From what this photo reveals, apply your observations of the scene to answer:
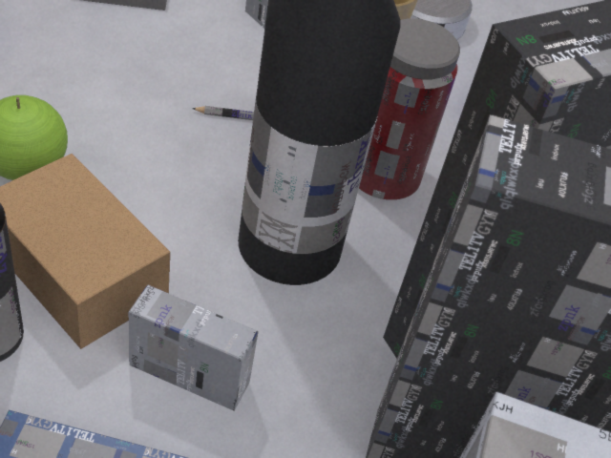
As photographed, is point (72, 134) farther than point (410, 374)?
Yes

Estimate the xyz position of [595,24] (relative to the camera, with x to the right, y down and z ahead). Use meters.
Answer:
(0.161, -0.114, 0.508)

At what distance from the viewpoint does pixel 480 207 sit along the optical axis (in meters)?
0.430

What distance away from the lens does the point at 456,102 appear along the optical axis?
0.924m

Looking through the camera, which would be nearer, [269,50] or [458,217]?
[458,217]

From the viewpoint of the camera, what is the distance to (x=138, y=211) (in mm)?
768

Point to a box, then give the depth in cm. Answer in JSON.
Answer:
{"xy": [191, 346], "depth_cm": 61.8}

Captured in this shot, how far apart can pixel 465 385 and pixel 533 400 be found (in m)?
0.039

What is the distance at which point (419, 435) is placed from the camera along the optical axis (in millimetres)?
581

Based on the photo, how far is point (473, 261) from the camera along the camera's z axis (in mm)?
457

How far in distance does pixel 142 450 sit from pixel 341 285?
0.231 meters

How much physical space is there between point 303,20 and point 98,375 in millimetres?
293

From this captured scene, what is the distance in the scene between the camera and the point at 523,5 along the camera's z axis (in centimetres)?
106.0

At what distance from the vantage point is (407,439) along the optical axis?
1.929ft

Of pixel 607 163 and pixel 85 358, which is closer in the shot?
pixel 607 163

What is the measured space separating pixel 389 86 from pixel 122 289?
261mm

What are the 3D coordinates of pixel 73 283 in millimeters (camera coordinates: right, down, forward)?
(-163, 39, 640)

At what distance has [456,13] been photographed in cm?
96.7
